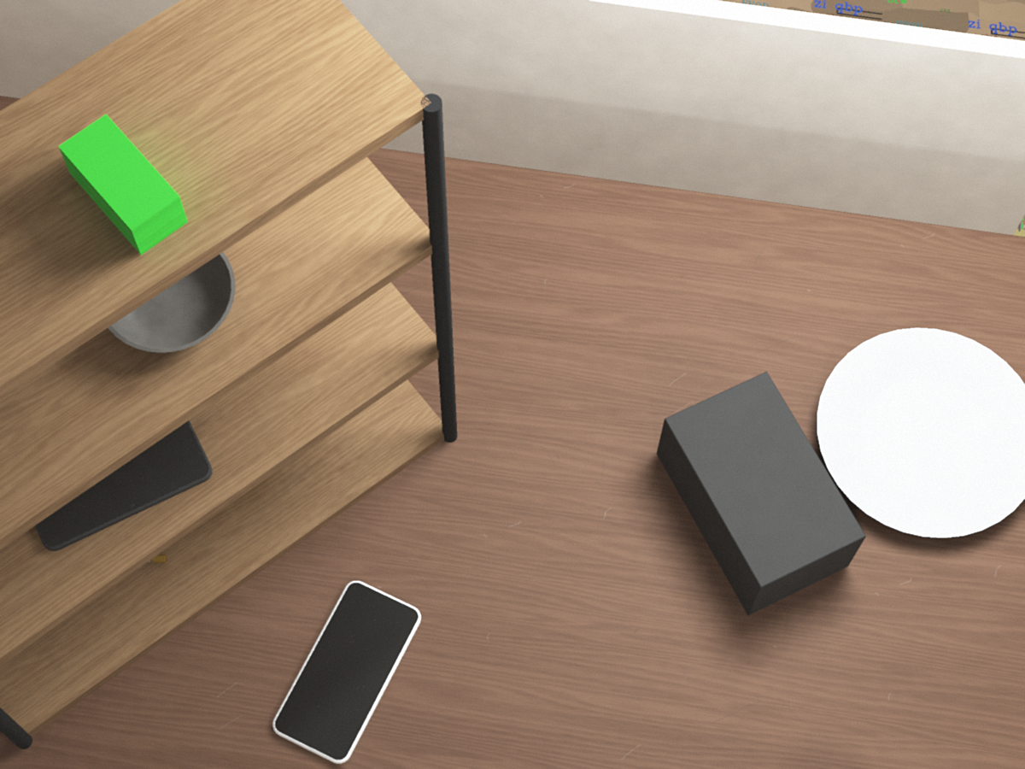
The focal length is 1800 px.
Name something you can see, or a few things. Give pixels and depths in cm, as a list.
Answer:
- block [123, 184]: 114.4 cm
- plate [926, 432]: 176.6 cm

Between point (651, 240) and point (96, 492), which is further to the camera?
point (651, 240)

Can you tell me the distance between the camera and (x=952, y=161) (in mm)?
2018

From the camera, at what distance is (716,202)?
6.136 feet

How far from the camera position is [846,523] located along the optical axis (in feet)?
5.37

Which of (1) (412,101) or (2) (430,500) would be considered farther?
(2) (430,500)

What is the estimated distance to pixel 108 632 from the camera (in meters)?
1.67

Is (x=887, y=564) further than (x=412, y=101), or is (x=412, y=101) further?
(x=887, y=564)

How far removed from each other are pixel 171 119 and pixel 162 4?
82.0 centimetres

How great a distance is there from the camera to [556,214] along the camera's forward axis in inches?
73.33

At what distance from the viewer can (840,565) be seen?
1690 millimetres

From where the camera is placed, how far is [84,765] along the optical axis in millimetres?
1631

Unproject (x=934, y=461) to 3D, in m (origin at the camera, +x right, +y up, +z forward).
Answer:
(0.411, -0.075, 1.754)

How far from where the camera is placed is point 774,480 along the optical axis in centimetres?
165.1

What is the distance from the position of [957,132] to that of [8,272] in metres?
1.16

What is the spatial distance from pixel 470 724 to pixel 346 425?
31.5 centimetres

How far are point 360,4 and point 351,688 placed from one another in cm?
73.1

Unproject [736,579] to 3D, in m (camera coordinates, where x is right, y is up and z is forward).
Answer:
(0.209, -0.182, 1.676)
